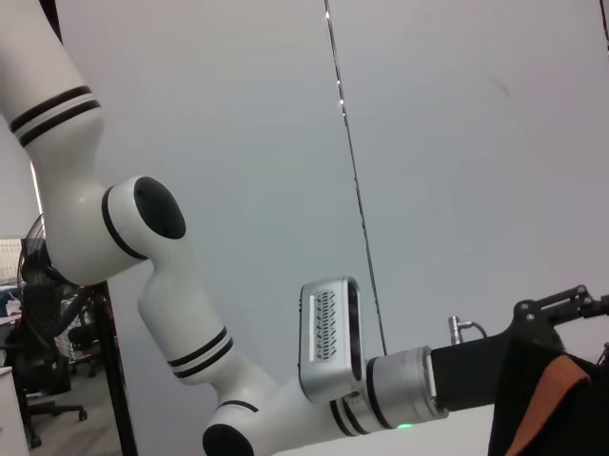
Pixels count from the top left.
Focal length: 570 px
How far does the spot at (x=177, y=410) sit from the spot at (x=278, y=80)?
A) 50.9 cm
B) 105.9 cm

A) 50.9 cm

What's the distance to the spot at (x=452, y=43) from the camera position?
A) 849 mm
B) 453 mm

A) 849 mm

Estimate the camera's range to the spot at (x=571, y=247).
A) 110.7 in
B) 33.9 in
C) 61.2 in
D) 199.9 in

B) 33.9 in

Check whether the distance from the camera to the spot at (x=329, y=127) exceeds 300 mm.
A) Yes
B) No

A) Yes

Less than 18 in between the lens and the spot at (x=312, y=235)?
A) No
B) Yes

A) No

